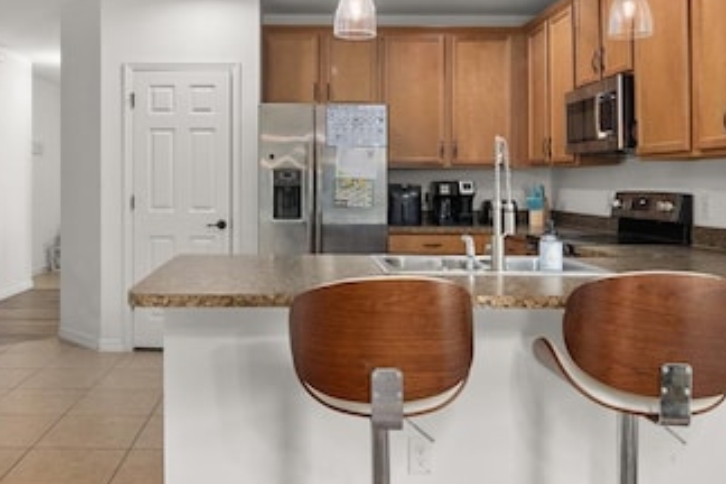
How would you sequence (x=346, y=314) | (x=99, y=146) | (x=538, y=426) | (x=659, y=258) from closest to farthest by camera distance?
(x=346, y=314) < (x=538, y=426) < (x=659, y=258) < (x=99, y=146)

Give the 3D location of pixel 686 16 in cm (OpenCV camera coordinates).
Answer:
(140, -99, 328)

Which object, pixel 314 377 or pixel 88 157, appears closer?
pixel 314 377

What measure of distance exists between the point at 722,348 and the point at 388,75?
152 inches

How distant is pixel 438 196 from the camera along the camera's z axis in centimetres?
571

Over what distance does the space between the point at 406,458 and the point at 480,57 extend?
12.4 feet

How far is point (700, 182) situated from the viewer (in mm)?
3873

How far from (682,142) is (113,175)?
11.9 feet

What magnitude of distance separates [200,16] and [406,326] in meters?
3.83

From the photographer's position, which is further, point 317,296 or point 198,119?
point 198,119

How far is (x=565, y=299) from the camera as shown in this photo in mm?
2089

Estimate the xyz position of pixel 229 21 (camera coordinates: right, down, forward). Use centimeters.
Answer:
(-96, -158, 502)

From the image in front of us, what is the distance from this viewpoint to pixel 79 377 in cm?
451

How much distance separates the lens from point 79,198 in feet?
17.1

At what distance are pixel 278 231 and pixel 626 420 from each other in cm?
306

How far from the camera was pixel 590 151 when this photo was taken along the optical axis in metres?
4.26

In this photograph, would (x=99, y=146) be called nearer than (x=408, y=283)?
No

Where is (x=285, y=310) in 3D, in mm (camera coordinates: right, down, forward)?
(-263, 222, 2400)

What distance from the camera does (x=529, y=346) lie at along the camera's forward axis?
8.08ft

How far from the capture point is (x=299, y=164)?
4894mm

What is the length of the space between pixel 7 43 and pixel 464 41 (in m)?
4.52

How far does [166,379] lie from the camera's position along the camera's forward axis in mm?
2404

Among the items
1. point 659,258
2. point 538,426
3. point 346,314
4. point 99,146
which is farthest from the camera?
point 99,146
